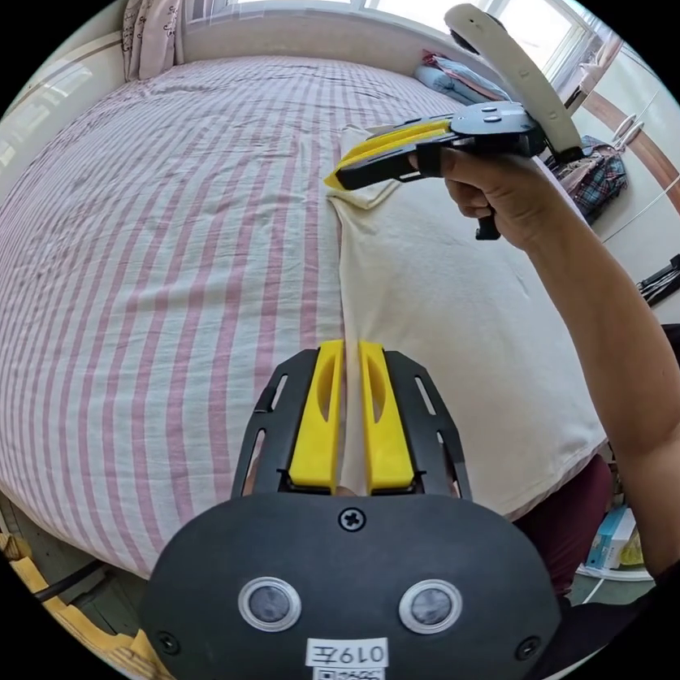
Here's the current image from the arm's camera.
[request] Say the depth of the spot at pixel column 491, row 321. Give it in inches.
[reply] roughly 12.2in
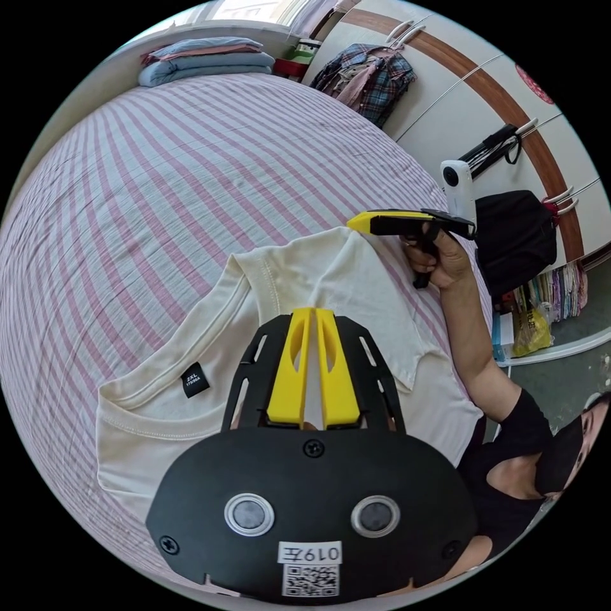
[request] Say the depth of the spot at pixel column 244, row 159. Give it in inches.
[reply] roughly 11.4in
